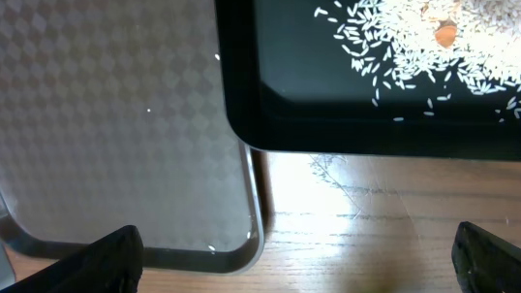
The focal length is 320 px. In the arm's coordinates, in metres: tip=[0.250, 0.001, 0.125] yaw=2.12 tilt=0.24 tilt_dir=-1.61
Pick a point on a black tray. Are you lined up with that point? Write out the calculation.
Black tray: at (299, 108)
Spot straight below the gripper: (328, 137)
Gap right in the picture ≈ -0.023 m
Gap up in the picture ≈ 0.015 m
Picture right, in the arm's axes = (cos(yaw), sin(yaw)) = (cos(2.12), sin(2.12)) = (-0.522, 0.853)
Picture up, in the arm's axes = (-sin(yaw), cos(yaw)) = (-0.853, -0.522)
Move = gap right × picture right + gap up × picture up = -0.023 × (-0.522, 0.853) + 0.015 × (-0.853, -0.522) = (-0.001, -0.027) m
Target = tip + move = (0.250, 0.001) + (-0.001, -0.027) = (0.249, -0.026) m
Distance to move = √((-0.001)² + (-0.027)²) = 0.027 m
Lined up (within 0.02 m)? 0.027 ≥ 0.02, so no
